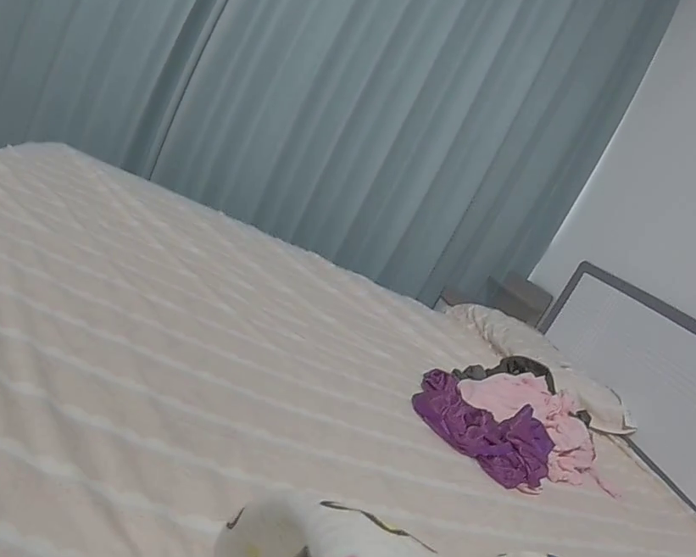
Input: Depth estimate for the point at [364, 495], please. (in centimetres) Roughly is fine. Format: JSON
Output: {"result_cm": 47}
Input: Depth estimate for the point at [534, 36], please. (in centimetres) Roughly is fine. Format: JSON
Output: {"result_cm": 165}
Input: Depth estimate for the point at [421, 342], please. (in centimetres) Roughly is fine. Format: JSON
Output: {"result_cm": 114}
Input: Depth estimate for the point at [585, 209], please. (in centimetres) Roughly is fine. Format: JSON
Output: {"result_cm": 186}
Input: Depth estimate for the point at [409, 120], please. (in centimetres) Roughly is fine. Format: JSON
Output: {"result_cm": 169}
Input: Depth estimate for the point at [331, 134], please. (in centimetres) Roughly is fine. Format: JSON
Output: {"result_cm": 165}
